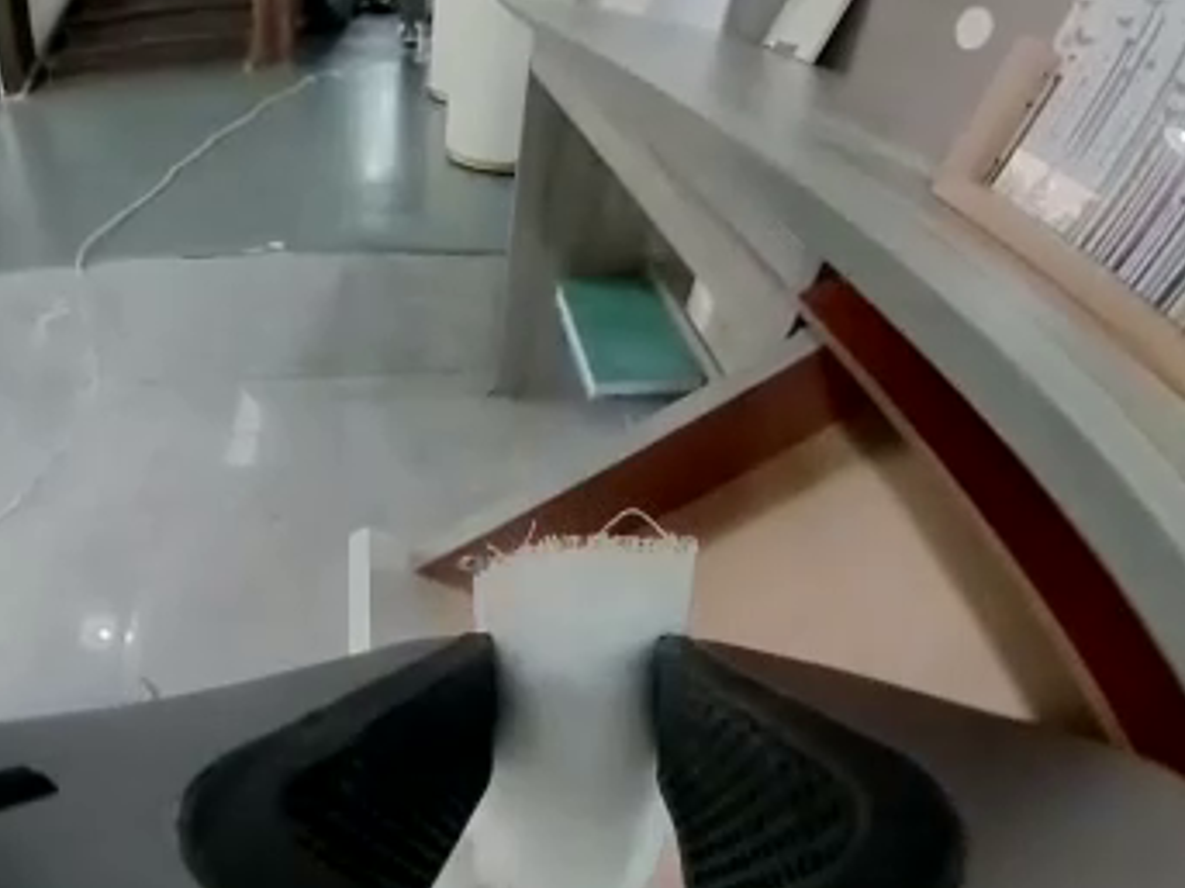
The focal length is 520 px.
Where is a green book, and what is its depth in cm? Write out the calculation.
Location: (627, 333)
Edge pixels: (568, 336), (692, 336)
Apparent span = 692 − 568 = 124 px
Real span ≈ 19.2 cm
Distance = focal length × real span / apparent span = 520 × 19.2 / 124 = 80.5 cm
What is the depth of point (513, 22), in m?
1.025
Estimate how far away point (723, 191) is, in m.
0.226
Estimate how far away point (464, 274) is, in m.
0.929
